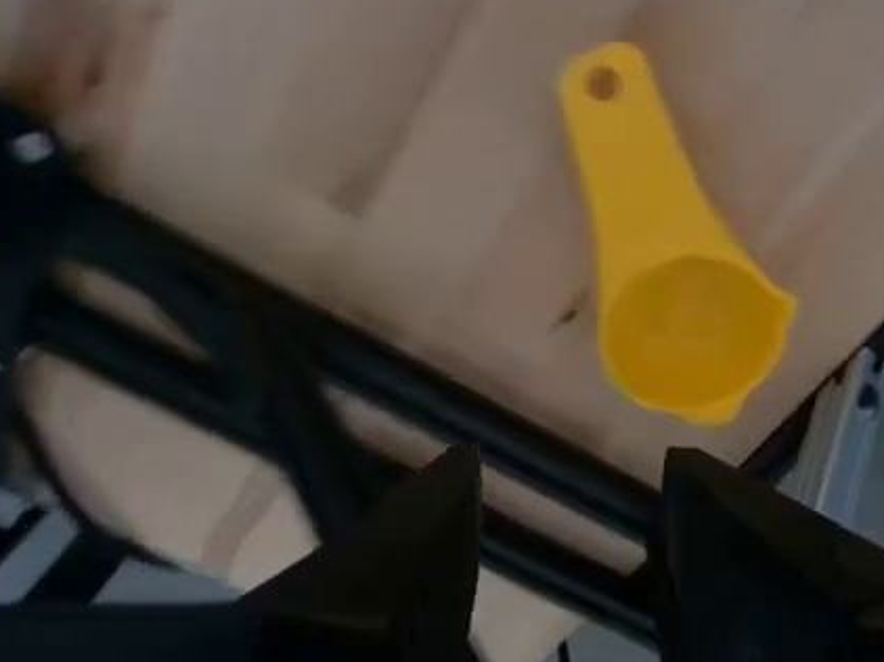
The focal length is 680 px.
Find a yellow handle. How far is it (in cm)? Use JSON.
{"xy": [692, 309], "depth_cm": 25.5}
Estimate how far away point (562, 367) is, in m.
0.30
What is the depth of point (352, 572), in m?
0.06
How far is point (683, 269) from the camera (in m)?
0.24
